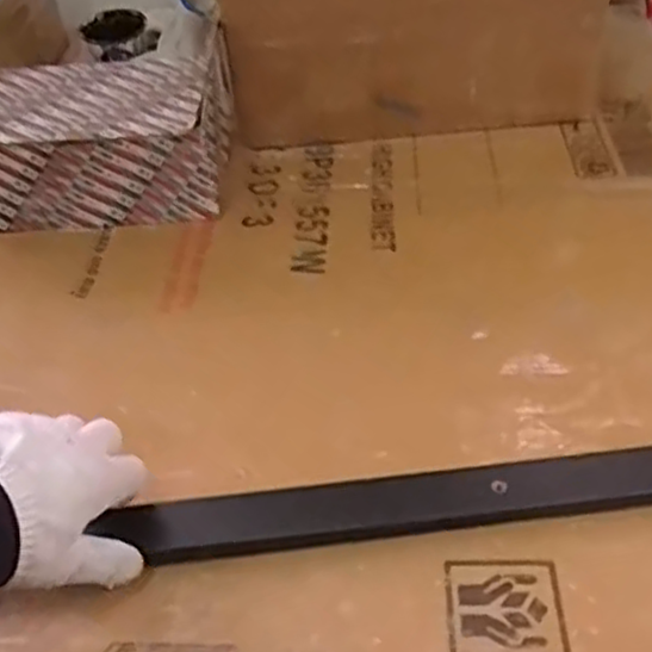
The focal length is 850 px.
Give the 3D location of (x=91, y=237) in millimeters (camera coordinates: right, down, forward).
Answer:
(-212, -80, 764)

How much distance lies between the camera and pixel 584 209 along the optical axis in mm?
753

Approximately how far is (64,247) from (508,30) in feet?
1.484

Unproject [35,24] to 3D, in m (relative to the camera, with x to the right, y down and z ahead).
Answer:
(-0.314, -0.325, 0.895)

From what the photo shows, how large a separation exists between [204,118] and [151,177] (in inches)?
2.71

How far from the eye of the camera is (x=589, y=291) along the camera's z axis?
68.8 cm

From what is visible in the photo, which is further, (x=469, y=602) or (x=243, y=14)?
(x=243, y=14)

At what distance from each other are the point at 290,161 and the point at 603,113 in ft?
1.052

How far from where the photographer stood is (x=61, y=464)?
1.486 feet

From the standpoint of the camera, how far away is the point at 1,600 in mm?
517

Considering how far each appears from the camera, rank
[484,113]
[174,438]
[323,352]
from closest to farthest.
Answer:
[174,438], [323,352], [484,113]

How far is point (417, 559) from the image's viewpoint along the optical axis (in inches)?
20.38

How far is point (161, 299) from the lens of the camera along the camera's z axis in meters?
0.696

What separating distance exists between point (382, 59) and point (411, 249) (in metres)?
0.198

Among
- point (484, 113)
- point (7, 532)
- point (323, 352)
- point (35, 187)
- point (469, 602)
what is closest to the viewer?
point (7, 532)

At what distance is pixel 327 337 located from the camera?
676mm

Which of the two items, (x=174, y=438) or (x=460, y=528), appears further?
(x=174, y=438)

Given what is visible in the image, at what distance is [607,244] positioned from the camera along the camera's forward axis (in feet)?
2.359

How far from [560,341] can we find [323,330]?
18.3 centimetres

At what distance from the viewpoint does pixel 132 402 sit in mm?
631

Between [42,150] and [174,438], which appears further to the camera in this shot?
[42,150]

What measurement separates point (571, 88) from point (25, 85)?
1.691ft

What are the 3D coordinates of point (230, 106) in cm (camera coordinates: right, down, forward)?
(-9.4, -21.7, 82.8)
